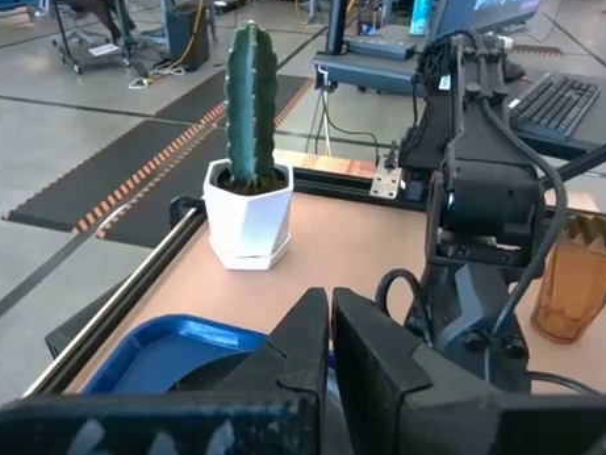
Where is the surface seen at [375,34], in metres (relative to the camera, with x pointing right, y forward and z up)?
(0.222, 1.325, 0.596)

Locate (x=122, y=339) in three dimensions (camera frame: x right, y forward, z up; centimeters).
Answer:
(-23.1, 53.4, -14.4)

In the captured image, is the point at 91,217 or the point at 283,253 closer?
the point at 283,253

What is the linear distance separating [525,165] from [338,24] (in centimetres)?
107.8

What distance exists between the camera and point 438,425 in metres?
0.05

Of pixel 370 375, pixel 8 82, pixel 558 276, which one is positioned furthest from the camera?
pixel 8 82

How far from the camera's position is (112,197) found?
2.48m

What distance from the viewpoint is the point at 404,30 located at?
1385 millimetres

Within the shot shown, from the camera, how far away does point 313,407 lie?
0.04m

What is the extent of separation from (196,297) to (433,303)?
0.41 metres

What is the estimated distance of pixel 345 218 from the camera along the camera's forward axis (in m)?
0.85

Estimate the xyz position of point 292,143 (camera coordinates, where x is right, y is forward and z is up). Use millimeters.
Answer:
(-79, 3046, 595)

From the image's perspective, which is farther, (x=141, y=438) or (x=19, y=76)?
(x=19, y=76)

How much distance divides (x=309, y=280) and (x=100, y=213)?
2.01 m

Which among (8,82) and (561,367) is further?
(8,82)

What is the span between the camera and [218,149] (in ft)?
9.89

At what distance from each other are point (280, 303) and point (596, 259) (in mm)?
424

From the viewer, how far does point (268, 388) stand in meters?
0.06

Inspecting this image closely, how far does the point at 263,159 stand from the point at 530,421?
59.7cm

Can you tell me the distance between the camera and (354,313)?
0.284ft

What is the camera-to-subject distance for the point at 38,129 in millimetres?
3205

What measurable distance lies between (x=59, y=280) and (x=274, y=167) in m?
1.67

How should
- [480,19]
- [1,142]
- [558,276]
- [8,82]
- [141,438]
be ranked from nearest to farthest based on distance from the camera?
[141,438] → [558,276] → [480,19] → [1,142] → [8,82]
